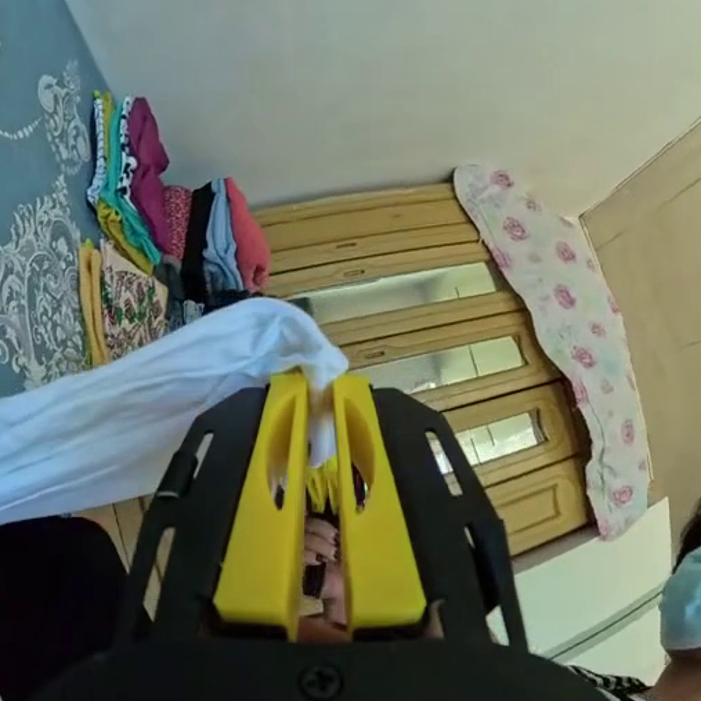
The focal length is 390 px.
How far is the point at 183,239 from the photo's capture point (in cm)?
111.6

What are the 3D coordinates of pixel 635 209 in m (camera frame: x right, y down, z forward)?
(1.928, -0.983, 2.140)

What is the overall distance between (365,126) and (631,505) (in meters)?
2.013

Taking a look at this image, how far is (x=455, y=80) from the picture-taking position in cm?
120.0

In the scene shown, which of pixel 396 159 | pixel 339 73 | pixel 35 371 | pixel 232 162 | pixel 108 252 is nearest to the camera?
pixel 35 371

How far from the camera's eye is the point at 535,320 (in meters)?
1.663

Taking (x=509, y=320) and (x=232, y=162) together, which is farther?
(x=509, y=320)

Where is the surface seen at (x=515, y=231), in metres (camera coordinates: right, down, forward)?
(0.801, -0.585, 1.761)

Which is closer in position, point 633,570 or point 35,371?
point 35,371

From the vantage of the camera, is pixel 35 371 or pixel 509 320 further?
pixel 509 320

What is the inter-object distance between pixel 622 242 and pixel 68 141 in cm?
302.5

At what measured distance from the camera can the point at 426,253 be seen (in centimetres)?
170.1

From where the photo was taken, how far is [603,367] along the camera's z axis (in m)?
1.574

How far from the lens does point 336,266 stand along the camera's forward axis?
162.8 cm

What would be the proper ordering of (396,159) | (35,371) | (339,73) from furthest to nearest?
(396,159) → (339,73) → (35,371)

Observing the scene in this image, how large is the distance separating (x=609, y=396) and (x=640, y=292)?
1223 millimetres

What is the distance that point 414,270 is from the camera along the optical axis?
5.498 feet

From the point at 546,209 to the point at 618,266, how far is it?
3.357 feet

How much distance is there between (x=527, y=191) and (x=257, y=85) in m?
1.475

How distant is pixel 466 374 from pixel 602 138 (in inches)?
58.49

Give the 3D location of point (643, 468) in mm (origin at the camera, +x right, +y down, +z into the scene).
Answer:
(1435, 526, 1516)

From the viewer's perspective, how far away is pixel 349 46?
38.55 inches

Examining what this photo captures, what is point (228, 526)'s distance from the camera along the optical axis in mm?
70
